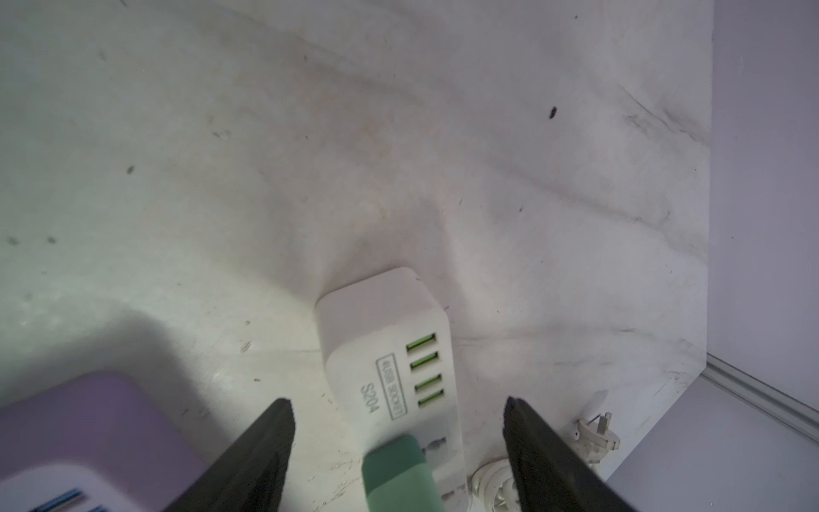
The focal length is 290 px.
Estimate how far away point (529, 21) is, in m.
0.118
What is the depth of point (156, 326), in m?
0.099
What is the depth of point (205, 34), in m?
0.078
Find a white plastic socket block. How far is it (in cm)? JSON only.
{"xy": [382, 321], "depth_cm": 10.7}
